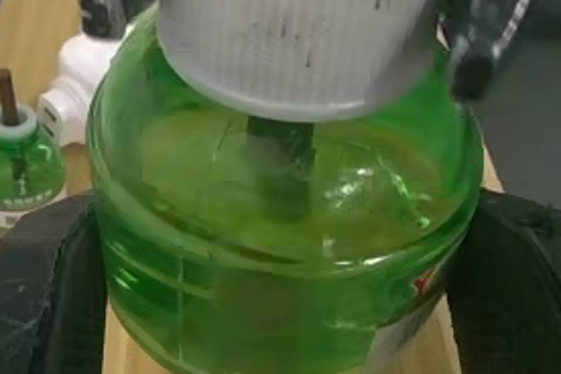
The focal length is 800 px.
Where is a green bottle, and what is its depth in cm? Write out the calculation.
Pixel: (277, 251)
Endpoints: (96, 193), (460, 237)
Span in the image = sqrt((460 - 96)**2 + (237 - 193)**2) = 367 px
Real span ~ 3.7 cm
Depth = focal length * real span / span in the image = 800 * 3.7 / 367 = 8.1 cm
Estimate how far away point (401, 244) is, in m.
0.076
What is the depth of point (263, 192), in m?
0.072
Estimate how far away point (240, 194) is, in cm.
7.2
